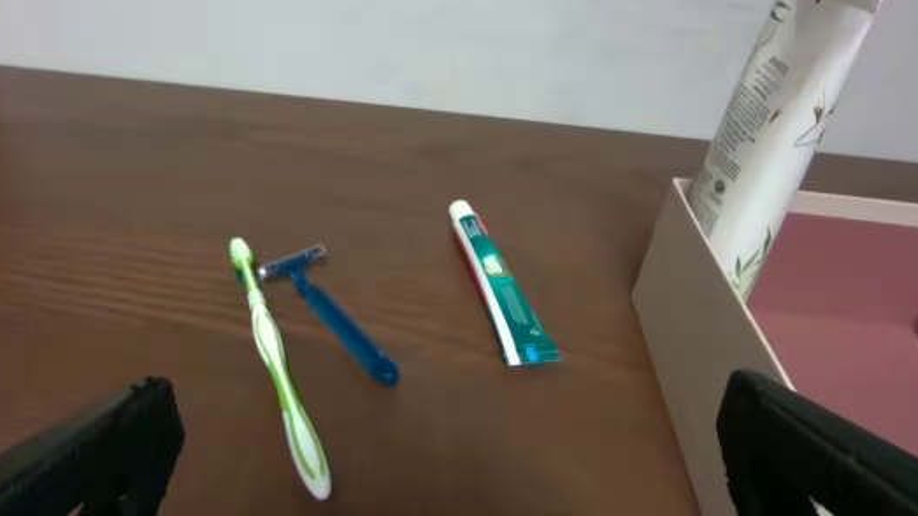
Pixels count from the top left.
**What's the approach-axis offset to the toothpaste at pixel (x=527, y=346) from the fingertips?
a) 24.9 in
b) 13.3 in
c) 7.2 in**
c

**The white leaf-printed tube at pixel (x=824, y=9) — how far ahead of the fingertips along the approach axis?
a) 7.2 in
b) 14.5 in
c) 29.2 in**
a

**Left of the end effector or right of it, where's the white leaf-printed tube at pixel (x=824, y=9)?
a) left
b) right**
b

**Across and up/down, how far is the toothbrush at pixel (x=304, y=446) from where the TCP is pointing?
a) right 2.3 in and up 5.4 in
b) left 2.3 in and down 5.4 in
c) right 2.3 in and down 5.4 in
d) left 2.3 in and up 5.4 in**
b

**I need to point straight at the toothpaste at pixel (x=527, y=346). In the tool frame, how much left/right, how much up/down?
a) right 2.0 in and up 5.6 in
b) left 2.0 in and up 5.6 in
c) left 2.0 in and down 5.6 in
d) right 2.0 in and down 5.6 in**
d

